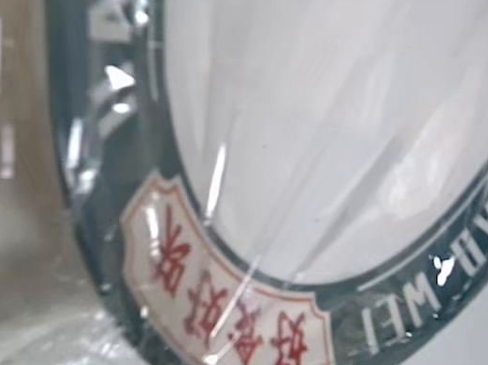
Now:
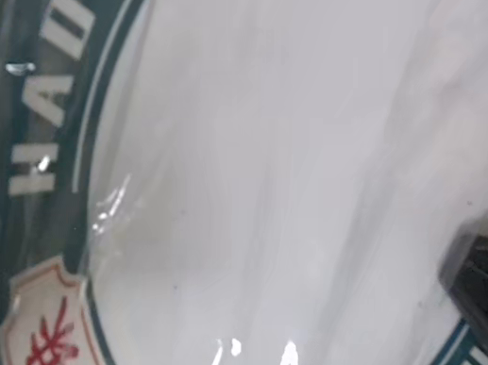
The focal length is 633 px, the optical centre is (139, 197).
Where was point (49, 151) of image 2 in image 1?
moved
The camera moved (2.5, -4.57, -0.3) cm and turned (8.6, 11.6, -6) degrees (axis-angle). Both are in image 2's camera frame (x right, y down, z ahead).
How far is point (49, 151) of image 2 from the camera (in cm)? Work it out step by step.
Same point in image 1: it moved, so can't triangulate
Depth by eye ≈ 10.5 cm
